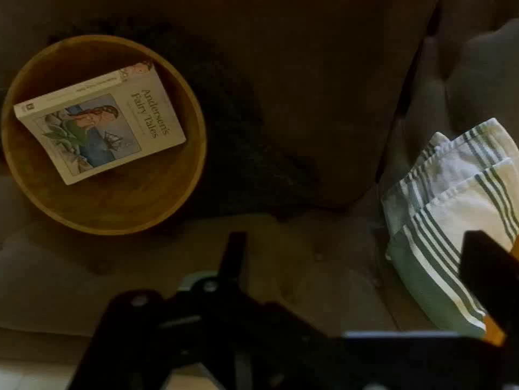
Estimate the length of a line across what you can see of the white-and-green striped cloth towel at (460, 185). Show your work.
Actual span ~ 33.3 cm
Opposite edges: (418, 303), (483, 122)
Span in pixels = sqrt((483 - 418)**2 + (303 - 122)**2) = 192 px
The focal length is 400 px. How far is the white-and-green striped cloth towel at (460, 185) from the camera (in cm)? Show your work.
Distance = focal length * actual span / span in pixels = 400 * 33.3 / 192 = 69.4 cm
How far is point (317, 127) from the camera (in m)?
0.81
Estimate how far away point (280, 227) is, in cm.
85.4
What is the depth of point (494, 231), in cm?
67.7
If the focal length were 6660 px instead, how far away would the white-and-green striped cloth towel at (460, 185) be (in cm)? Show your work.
Distance = focal length * actual span / span in pixels = 6660 * 33.3 / 192 = 1155.1 cm
